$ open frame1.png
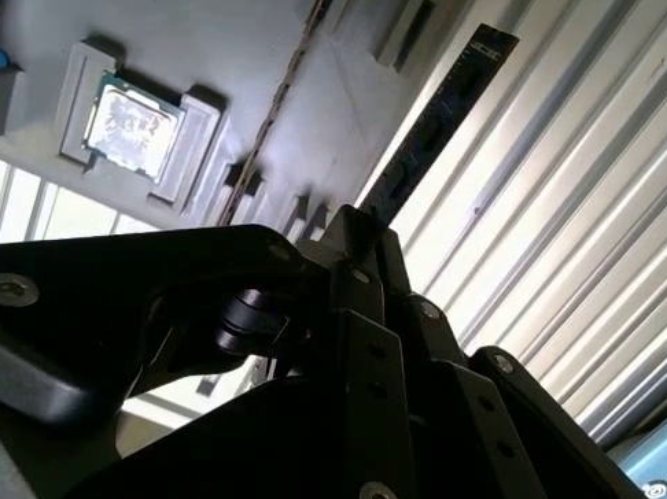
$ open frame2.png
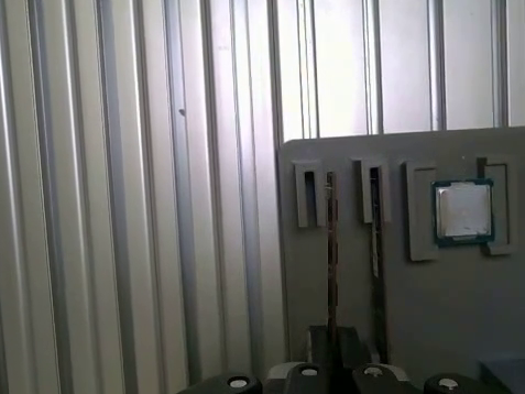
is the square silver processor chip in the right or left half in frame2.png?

Right.

